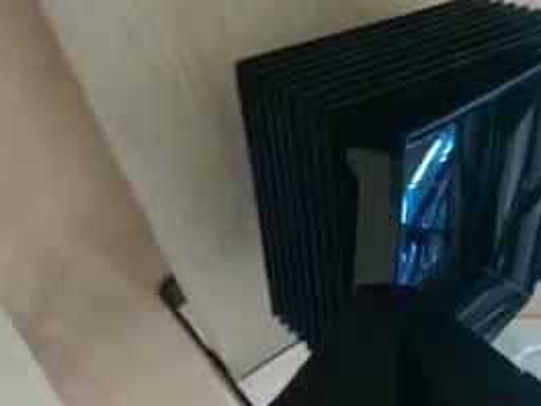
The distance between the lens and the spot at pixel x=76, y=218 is 0.195 m.
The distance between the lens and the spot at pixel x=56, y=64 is 0.175 m.
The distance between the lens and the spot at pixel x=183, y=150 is 0.148 m.
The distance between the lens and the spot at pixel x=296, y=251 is 0.139 m.
